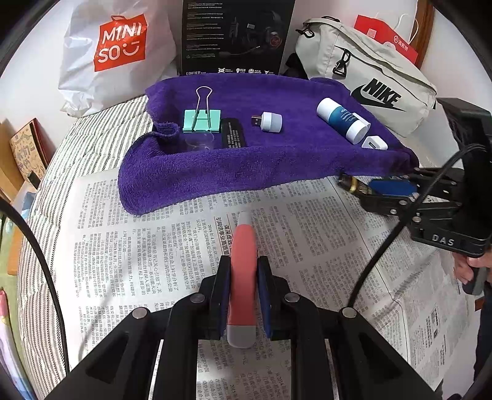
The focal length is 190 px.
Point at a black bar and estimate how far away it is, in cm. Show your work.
Pixel: (233, 133)
Opposite edges: (221, 134), (243, 131)
Apparent size = √((243 - 221)² + (134 - 131)²) = 22 px
Actual size ≈ 2.2 cm
Depth = focal length × actual size / apparent size = 190 × 2.2 / 22 = 19.0 cm
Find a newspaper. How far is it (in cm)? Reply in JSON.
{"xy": [154, 246], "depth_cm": 12.6}
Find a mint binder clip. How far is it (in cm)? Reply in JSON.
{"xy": [201, 118], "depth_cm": 18.8}
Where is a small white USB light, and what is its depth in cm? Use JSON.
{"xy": [271, 122], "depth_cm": 19.0}
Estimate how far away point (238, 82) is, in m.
0.25
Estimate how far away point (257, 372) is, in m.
0.08
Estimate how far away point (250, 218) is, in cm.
14.3
